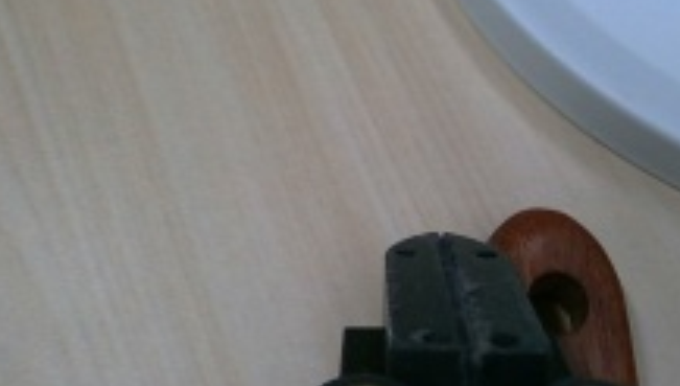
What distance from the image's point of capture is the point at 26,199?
0.440 feet

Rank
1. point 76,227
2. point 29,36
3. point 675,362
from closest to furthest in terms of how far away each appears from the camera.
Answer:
point 675,362
point 76,227
point 29,36

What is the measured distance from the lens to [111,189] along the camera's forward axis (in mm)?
133

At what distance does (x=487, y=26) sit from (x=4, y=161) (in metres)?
0.099

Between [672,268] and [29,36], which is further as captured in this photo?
[29,36]

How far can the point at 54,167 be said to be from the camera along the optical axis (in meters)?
0.137

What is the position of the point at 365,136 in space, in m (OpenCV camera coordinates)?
(0.005, -0.011, 0.133)

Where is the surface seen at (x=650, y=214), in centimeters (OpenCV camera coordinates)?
(5.6, 0.4, 12.1)

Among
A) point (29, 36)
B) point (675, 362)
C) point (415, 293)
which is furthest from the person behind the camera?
point (29, 36)

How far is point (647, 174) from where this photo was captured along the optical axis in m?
0.124

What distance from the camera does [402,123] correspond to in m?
0.133

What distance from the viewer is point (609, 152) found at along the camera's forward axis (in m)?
0.127

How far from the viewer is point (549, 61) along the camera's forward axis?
0.125 meters

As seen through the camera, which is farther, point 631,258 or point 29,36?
point 29,36

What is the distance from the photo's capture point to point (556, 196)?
4.87 inches

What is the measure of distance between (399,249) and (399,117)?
41 mm

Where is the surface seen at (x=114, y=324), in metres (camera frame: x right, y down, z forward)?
(-0.040, 0.024, 0.122)

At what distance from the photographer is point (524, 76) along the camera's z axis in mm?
133

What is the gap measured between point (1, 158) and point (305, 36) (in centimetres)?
6.5

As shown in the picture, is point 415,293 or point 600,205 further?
point 600,205

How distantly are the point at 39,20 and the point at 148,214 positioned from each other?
55mm
